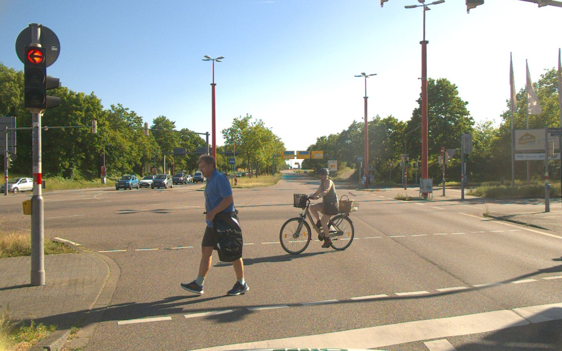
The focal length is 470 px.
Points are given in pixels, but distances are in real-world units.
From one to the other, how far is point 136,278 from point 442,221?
38.0ft

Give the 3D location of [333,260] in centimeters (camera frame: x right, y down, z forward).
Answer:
(89, 156, 880)

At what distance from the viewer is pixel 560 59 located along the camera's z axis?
34244 millimetres

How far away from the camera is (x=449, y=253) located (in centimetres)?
961

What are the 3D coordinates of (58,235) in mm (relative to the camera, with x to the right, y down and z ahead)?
(-5804, 1521, 12056)

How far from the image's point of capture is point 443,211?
784 inches

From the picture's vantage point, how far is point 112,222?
14.9 m

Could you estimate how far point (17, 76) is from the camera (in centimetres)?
7806

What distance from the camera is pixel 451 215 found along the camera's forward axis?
1837 centimetres

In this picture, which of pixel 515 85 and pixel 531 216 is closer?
pixel 531 216

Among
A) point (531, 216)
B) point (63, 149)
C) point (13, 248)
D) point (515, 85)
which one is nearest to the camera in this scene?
point (13, 248)

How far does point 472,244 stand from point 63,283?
8.45 m

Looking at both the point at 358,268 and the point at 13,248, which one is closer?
the point at 358,268

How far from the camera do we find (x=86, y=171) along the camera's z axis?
72.3 m

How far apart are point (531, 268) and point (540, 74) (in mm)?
36418

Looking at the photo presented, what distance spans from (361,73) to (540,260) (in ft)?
155

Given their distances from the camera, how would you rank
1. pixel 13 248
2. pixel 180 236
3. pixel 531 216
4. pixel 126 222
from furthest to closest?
1. pixel 531 216
2. pixel 126 222
3. pixel 180 236
4. pixel 13 248

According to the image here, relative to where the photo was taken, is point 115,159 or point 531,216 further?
point 115,159

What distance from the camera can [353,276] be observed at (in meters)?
7.37

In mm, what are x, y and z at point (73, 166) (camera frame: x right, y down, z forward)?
(-30067, -859, 67113)

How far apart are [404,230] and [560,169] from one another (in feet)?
222

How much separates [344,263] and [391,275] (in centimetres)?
127

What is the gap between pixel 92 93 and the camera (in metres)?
65.5
